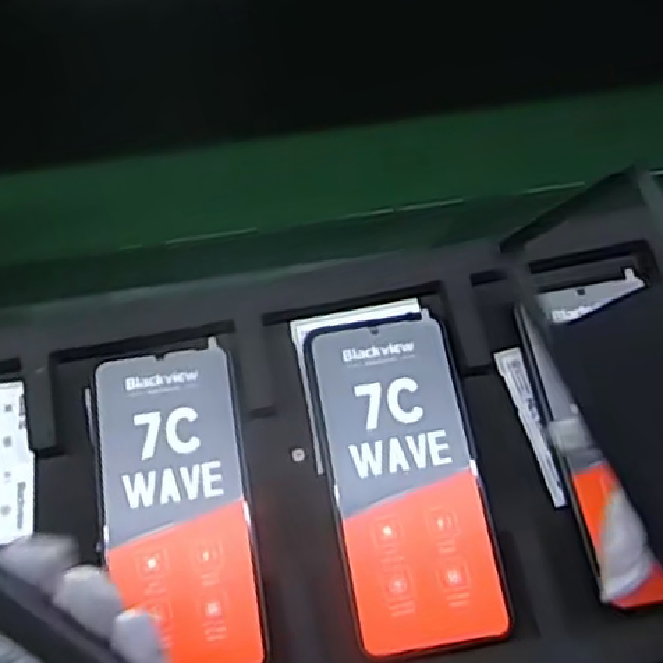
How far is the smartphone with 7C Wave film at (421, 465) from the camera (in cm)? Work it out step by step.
Endpoints: (373, 322), (441, 649)
Real span ≈ 17.0 cm
Apparent span = √((441 - 373)² + (649 - 322)²) = 334 px
Focal length ≈ 890 px
Distance = focal length × real span / apparent span = 890 × 17.0 / 334 = 45.3 cm
